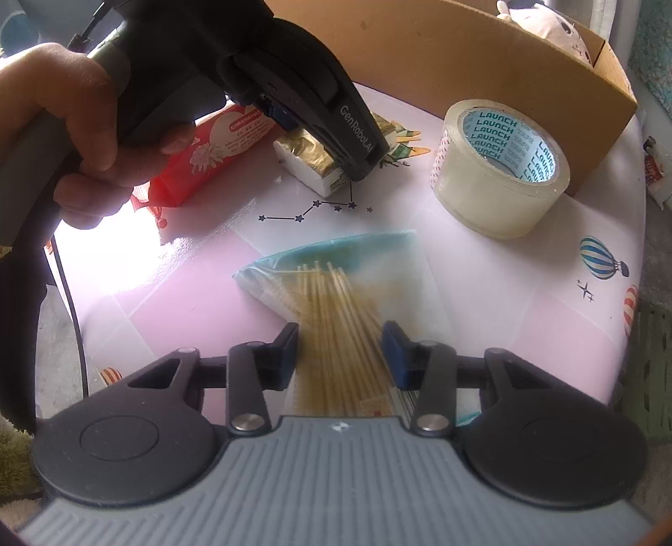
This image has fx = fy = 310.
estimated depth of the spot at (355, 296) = 163 millimeters
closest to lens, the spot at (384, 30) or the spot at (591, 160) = The spot at (591, 160)
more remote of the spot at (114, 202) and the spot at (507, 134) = The spot at (507, 134)
